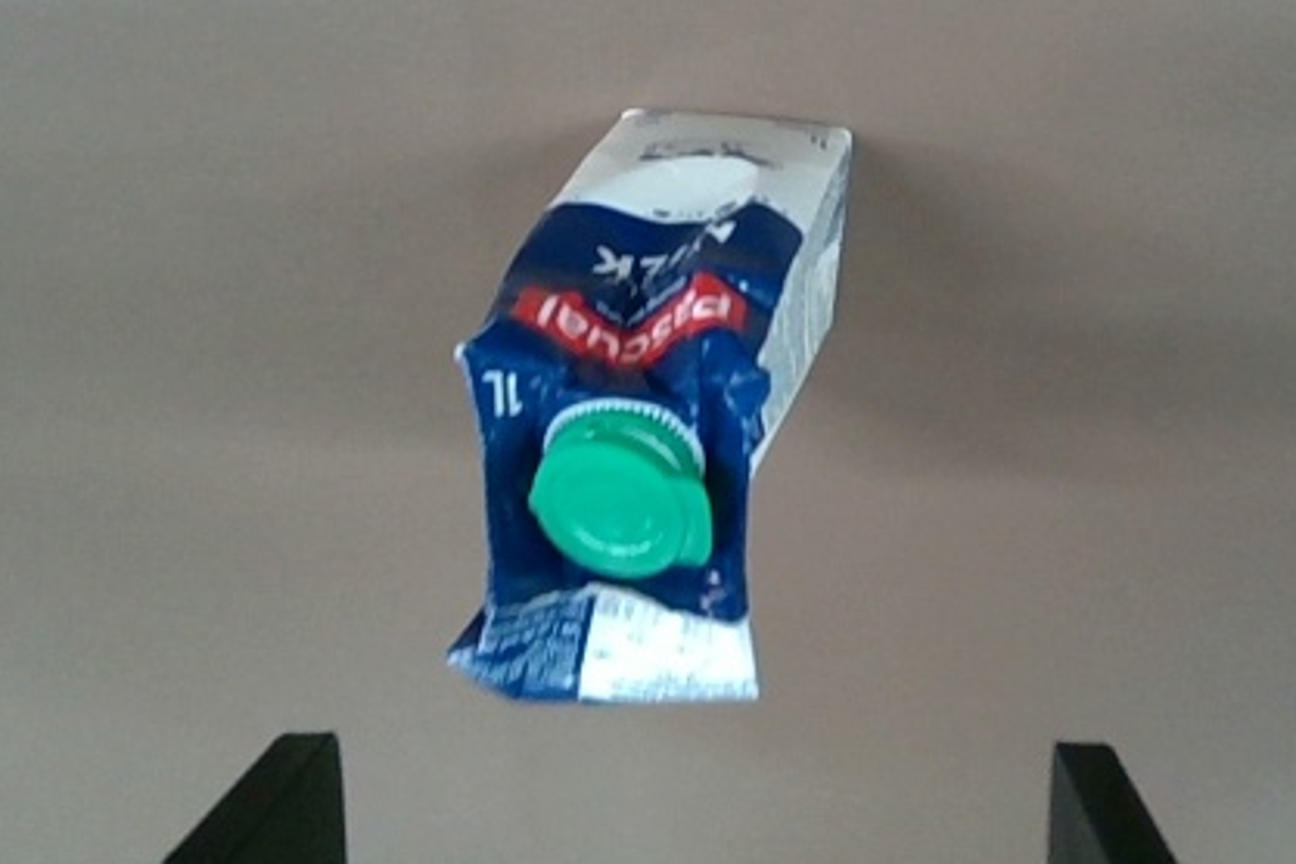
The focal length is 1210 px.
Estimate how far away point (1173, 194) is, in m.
0.384
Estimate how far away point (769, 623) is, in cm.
46.7
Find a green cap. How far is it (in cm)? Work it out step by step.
Location: (616, 492)
Endpoints: (620, 399), (620, 576)
Size in pixels = 576 − 399 = 177 px
Physical size ≈ 3.4 cm
Depth = focal length × physical size ÷ size in pixels = 1210 × 3.4 ÷ 177 = 23.2 cm
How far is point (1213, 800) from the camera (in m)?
0.481
